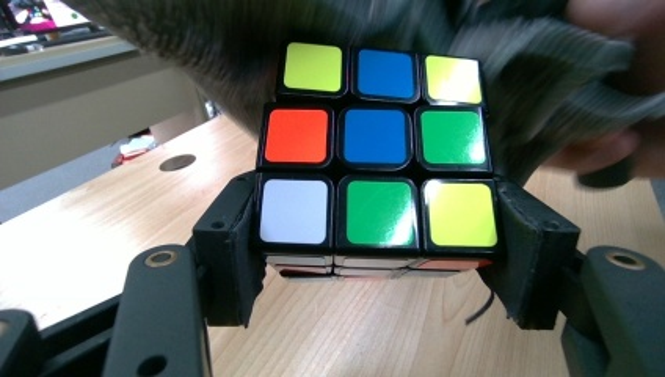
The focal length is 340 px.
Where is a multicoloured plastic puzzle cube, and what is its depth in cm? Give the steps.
Location: (375, 206)
Edge pixels: (258, 160), (490, 160)
Size in pixels = 490 - 258 = 232 px
Physical size ≈ 6.1 cm
Distance from the camera = focal length · physical size / size in pixels = 340 · 6.1 / 232 = 8.9 cm
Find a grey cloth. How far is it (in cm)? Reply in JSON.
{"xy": [548, 60], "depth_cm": 12.0}
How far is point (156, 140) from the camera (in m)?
2.070
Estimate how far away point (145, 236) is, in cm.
32.7
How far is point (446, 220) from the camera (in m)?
0.083
